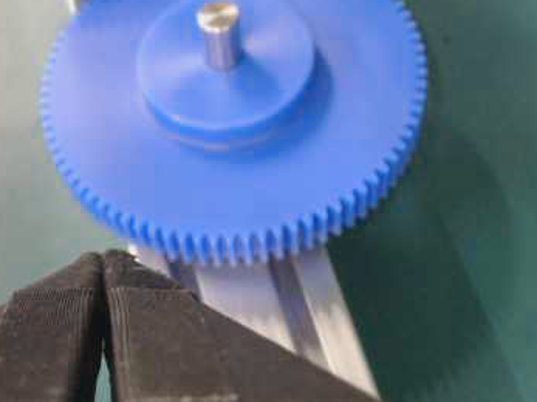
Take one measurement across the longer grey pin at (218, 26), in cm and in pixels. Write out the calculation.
Actual span ≈ 1.9 cm
Endpoints: (218, 2), (218, 68)
Apparent span = 68 − 2 = 66 px
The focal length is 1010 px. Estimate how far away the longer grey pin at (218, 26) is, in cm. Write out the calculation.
Distance = focal length × actual span ÷ apparent span = 1010 × 1.9 ÷ 66 = 29.1 cm
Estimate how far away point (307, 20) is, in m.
0.315
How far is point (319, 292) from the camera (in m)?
0.298
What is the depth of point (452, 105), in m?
0.351
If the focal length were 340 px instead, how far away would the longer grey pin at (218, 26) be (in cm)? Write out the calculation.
Distance = focal length × actual span ÷ apparent span = 340 × 1.9 ÷ 66 = 9.8 cm
